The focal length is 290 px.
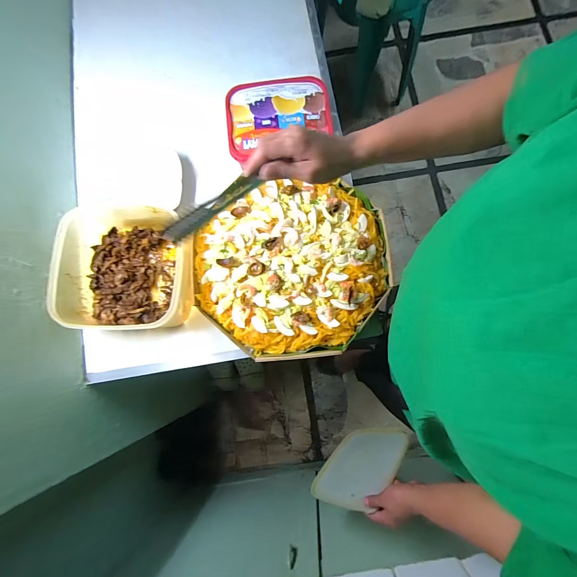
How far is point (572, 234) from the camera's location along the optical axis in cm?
16.2

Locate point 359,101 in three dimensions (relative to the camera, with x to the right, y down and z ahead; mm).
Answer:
(344, -904, 1422)

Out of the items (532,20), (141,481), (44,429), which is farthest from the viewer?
(532,20)

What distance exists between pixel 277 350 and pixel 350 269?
192 millimetres

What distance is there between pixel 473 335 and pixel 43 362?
601 millimetres

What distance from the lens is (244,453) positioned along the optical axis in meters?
1.180

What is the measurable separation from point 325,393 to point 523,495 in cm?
111.2

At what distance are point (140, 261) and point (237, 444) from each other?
2.985 ft

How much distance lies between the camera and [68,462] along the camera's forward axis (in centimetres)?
49.4

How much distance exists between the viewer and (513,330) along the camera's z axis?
6.92 inches

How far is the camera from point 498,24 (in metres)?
1.427

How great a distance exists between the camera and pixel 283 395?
1.233 meters

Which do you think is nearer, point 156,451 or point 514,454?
point 514,454

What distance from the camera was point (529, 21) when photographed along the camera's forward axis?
139.3cm

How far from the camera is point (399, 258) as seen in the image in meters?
1.249

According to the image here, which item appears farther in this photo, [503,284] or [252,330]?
[252,330]

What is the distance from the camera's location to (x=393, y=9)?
100.5 centimetres

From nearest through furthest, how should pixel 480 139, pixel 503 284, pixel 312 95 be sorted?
pixel 503 284 → pixel 480 139 → pixel 312 95

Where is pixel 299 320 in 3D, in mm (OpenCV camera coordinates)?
(19, 56, 503)

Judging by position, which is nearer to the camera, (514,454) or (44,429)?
(514,454)

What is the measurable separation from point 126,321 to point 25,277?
0.157 meters

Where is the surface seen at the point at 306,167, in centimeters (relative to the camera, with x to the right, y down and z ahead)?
(2.2, -14.1, 34.8)

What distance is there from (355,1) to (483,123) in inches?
41.23
